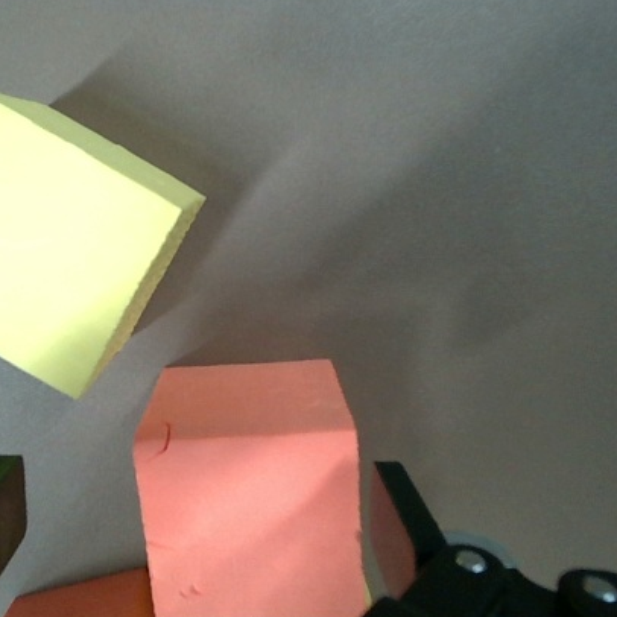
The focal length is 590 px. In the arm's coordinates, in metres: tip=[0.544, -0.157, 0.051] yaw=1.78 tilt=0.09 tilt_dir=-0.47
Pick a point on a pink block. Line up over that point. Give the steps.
Pink block: pixel (246, 456)
Going straight down, the gripper lands at: (199, 487)
Offset right in the image ~ 0.014 m
Offset up in the image ~ 0.009 m
Image right, in the arm's axes = (cos(yaw), sin(yaw)) = (cos(1.78), sin(1.78)) = (-0.208, 0.978)
Image up, in the arm's axes = (-sin(yaw), cos(yaw)) = (-0.978, -0.208)
Move = offset right * image right + offset up * image up = 0.014 * (-0.208, 0.978) + 0.009 * (-0.978, -0.208) = (-0.012, 0.012) m
Target = tip + move = (0.544, -0.157) + (-0.012, 0.012) = (0.532, -0.145) m
Length of the move = sqrt((-0.012)**2 + 0.012**2) = 0.017 m
Already lined up (within 0.02 m)? 0.017 < 0.02, so yes
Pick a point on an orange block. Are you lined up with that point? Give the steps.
Orange block: pixel (114, 601)
Going straight down, the gripper lands at: (199, 487)
Offset right in the image ~ -0.040 m
Offset up in the image ~ -0.072 m
Image right, in the arm's axes = (cos(yaw), sin(yaw)) = (cos(1.78), sin(1.78)) = (-0.208, 0.978)
Image up, in the arm's axes = (-sin(yaw), cos(yaw)) = (-0.978, -0.208)
Move = offset right * image right + offset up * image up = -0.040 * (-0.208, 0.978) + (-0.072) * (-0.978, -0.208) = (0.079, -0.024) m
Target = tip + move = (0.544, -0.157) + (0.079, -0.024) = (0.623, -0.181) m
Length of the move = sqrt(0.079**2 + (-0.024)**2) = 0.083 m
Lined up (within 0.02 m)? 0.083 >= 0.02, so no
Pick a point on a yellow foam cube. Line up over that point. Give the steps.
Yellow foam cube: pixel (40, 233)
Going straight down, the gripper lands at: (199, 487)
Offset right in the image ~ -0.039 m
Offset up in the image ~ 0.073 m
Image right, in the arm's axes = (cos(yaw), sin(yaw)) = (cos(1.78), sin(1.78)) = (-0.208, 0.978)
Image up, in the arm's axes = (-sin(yaw), cos(yaw)) = (-0.978, -0.208)
Move = offset right * image right + offset up * image up = -0.039 * (-0.208, 0.978) + 0.073 * (-0.978, -0.208) = (-0.063, -0.053) m
Target = tip + move = (0.544, -0.157) + (-0.063, -0.053) = (0.481, -0.210) m
Length of the move = sqrt((-0.063)**2 + (-0.053)**2) = 0.082 m
Already lined up (within 0.02 m)? 0.082 >= 0.02, so no
